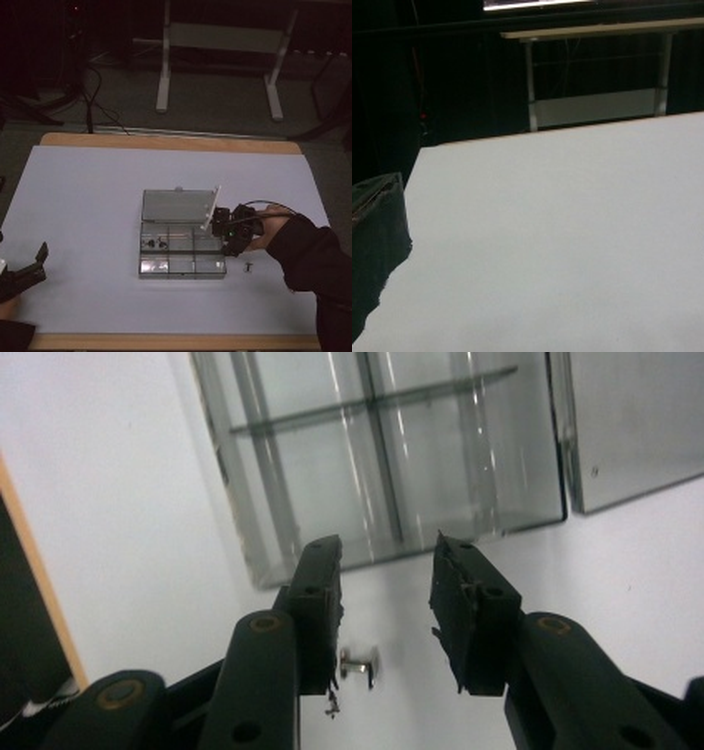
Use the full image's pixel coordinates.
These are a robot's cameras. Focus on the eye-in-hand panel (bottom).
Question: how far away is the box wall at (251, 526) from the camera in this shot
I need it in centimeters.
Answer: That's 17.5 cm.

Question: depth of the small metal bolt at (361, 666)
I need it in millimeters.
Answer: 191 mm or so.

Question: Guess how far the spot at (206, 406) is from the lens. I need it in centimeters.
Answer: 16.2 cm or so.

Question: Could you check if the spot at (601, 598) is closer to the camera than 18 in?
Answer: Yes

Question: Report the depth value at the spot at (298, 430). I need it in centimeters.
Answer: It's roughly 16.6 cm from the lens.

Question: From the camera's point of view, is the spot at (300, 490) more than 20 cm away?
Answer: No

